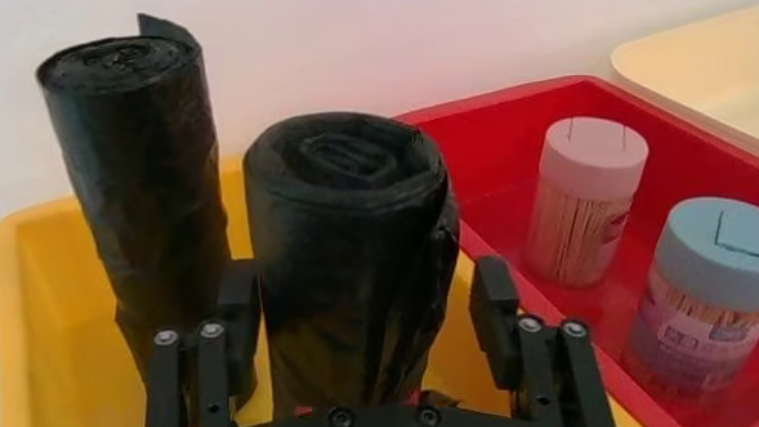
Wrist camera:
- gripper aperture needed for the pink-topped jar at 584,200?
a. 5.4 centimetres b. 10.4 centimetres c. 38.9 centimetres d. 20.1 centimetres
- a
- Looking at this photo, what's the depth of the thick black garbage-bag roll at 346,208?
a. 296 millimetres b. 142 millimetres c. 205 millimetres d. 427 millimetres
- b
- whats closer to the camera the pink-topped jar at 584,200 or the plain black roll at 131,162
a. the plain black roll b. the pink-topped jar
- a
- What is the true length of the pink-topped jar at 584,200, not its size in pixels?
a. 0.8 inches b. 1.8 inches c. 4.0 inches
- c
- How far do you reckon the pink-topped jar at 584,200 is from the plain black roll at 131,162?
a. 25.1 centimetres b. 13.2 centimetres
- a
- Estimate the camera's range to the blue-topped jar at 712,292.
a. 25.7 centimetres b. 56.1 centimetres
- a
